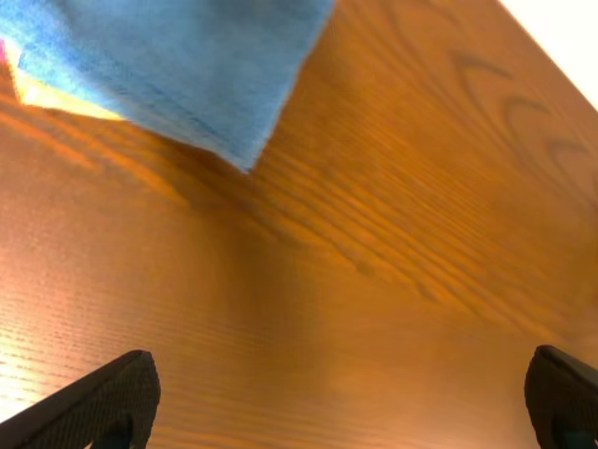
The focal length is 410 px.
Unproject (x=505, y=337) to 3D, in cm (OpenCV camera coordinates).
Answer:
(26.0, 14.2, 48.6)

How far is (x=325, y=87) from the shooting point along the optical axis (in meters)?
0.346

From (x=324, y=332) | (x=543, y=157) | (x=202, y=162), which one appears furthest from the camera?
(x=543, y=157)

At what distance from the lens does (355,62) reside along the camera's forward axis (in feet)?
1.174

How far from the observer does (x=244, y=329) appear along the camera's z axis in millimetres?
326

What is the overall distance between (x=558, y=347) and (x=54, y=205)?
626 millimetres

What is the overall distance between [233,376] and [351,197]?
0.180 metres

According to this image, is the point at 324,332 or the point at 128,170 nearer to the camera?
the point at 128,170

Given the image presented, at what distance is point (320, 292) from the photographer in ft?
1.169

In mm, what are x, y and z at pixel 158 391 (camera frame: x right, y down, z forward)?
(-33, 40, 100)

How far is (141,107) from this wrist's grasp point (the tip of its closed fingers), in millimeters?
224

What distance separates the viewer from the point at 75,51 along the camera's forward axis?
0.801 feet

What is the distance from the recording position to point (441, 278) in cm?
42.7

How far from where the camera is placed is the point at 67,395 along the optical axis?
74 millimetres

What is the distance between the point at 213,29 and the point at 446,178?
27.0 cm

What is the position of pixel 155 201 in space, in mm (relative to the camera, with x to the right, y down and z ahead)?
(-99, -16, 289)

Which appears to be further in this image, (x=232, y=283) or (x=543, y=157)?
(x=543, y=157)

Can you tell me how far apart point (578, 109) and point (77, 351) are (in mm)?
650

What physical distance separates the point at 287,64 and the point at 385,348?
0.907 feet

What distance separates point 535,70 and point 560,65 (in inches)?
3.24

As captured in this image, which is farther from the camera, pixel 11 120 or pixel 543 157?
pixel 543 157

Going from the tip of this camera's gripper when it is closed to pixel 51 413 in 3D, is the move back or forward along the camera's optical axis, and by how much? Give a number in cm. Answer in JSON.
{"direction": "back", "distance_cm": 2.7}

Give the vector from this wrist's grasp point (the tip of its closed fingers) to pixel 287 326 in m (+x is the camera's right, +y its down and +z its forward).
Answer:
(-0.017, 0.052, 0.248)

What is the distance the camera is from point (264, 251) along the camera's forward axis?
0.329 metres

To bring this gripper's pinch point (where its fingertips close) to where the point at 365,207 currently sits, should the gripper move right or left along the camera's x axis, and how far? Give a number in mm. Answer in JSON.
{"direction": "right", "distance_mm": 55}

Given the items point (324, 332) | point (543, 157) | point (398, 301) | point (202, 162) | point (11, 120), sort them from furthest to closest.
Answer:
point (543, 157) > point (398, 301) > point (324, 332) > point (202, 162) > point (11, 120)

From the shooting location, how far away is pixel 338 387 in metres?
0.371
